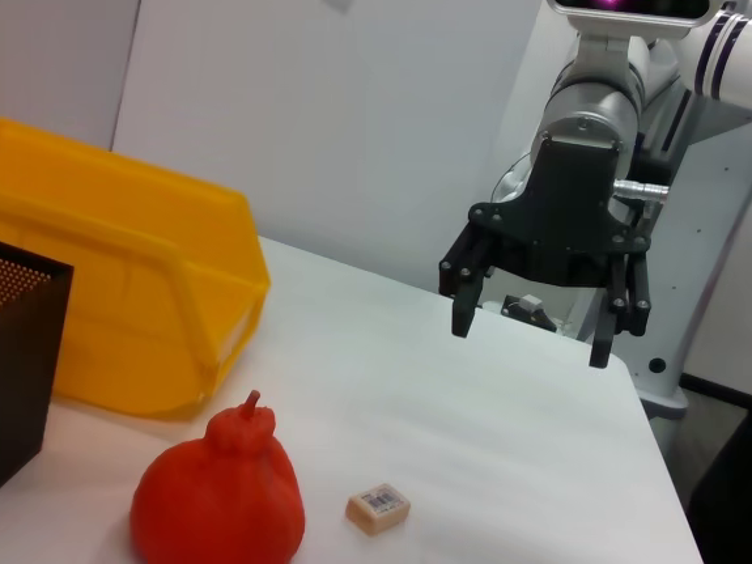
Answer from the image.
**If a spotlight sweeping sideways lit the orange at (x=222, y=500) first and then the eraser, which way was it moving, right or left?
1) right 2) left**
1

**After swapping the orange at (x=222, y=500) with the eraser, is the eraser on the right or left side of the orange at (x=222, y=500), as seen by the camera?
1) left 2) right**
1

